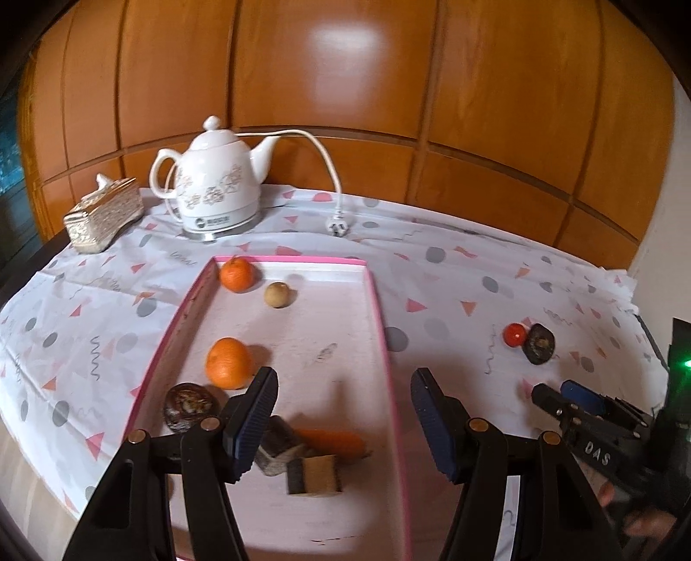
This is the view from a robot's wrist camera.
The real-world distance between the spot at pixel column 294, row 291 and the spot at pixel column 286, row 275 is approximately 27 millimetres.
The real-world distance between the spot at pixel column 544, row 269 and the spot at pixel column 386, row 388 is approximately 473 millimetres.
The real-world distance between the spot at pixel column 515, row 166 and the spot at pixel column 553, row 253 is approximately 228 millimetres.
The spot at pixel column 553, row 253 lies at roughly 467 millimetres from the camera.
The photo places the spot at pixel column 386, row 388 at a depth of 182 millimetres.
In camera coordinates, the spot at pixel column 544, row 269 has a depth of 428 millimetres.
